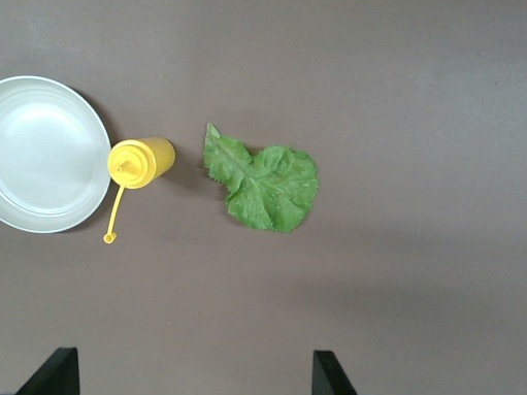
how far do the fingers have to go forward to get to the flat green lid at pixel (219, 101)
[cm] Not in the image.
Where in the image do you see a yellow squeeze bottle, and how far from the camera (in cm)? (139, 161), 37.4 centimeters
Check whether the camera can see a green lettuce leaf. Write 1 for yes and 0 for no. 1
